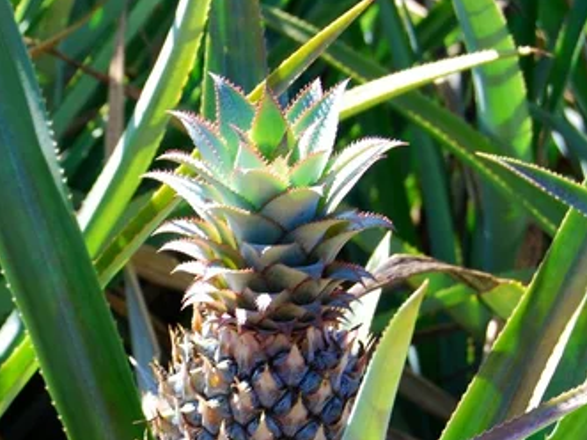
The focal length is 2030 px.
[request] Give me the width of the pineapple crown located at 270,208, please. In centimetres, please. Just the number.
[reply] 13.0
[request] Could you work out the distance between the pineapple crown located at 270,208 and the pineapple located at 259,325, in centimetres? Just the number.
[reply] 6.5
